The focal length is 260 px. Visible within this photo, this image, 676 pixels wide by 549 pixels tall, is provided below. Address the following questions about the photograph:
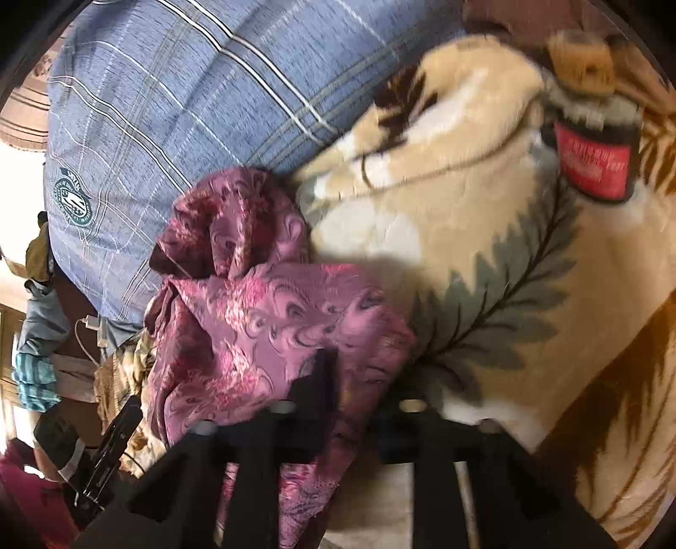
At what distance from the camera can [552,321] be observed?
0.087 metres

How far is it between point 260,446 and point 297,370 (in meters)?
0.068

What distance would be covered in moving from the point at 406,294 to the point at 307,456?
100mm

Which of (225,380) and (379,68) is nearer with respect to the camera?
(379,68)

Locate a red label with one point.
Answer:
(592, 152)

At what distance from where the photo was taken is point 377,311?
11.3 centimetres

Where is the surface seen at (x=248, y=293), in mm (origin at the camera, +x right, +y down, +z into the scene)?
(-61, 3, 162)

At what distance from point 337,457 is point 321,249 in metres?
0.137

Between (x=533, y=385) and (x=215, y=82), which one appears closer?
(x=533, y=385)

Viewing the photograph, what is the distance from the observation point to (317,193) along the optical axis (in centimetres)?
18.5

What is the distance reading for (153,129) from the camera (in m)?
0.173

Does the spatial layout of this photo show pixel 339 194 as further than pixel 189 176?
No

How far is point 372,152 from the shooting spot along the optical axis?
0.503 feet

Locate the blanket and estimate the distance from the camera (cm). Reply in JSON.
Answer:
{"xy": [485, 236], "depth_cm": 12.0}

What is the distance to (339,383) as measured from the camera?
0.328 ft

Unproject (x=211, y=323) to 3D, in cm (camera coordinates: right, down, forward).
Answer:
(-11.2, 3.0, 20.2)

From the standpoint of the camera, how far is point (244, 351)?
16.5 cm

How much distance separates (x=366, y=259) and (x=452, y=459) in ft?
0.408

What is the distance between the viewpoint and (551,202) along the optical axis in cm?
9.9
